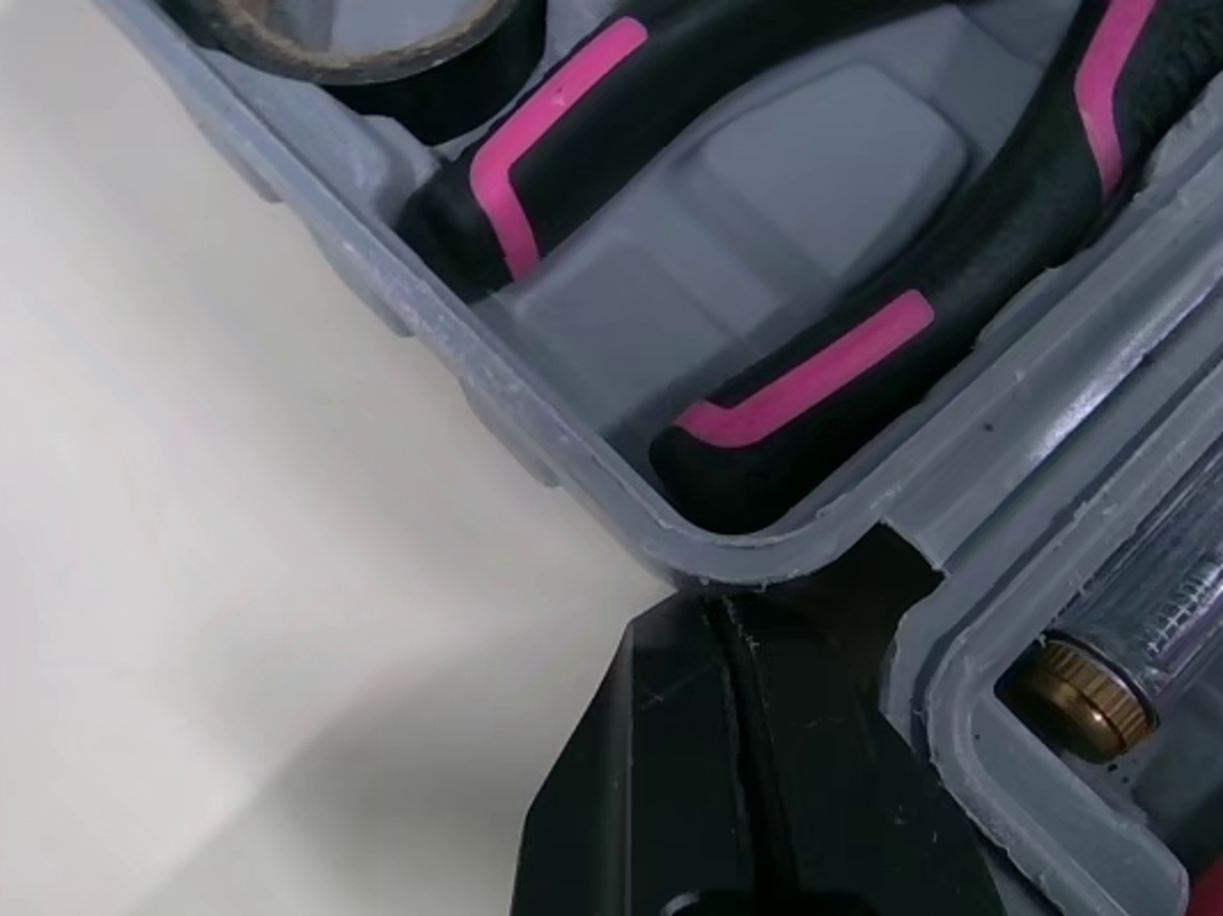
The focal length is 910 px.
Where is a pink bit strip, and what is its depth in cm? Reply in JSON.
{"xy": [843, 361], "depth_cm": 8.8}
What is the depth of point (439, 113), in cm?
10.6
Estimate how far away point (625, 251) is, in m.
0.108
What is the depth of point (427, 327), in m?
0.083
